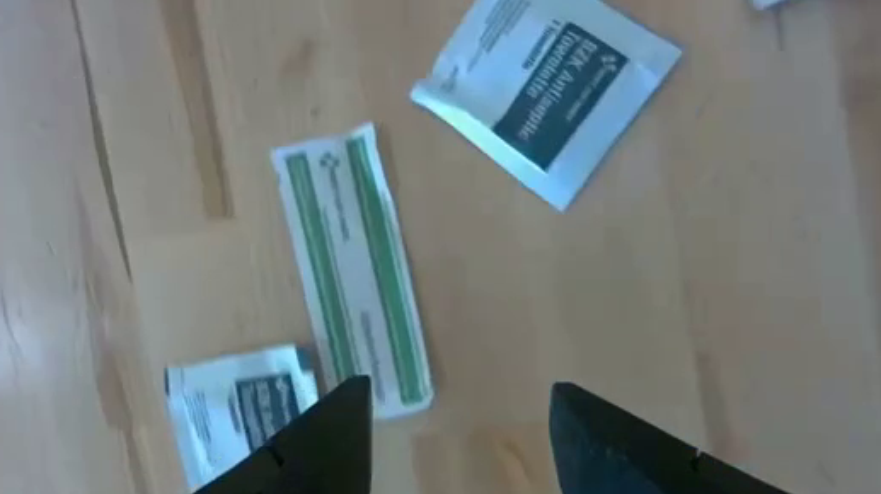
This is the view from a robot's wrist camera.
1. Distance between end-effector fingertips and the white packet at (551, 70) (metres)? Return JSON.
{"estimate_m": 0.101}
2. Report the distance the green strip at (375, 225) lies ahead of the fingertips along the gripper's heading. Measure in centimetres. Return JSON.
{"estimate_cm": 7.2}
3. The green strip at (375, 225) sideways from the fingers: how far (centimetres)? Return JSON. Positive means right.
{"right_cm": -2.3}
